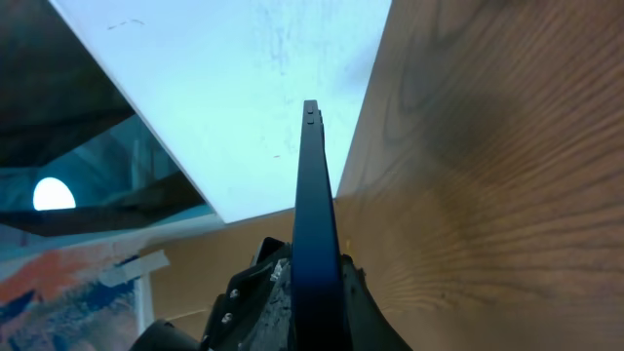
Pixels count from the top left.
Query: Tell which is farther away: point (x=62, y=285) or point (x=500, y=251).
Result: point (x=62, y=285)
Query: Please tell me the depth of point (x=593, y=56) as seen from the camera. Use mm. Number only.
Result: 177
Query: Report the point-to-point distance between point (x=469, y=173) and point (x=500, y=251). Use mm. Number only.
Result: 77
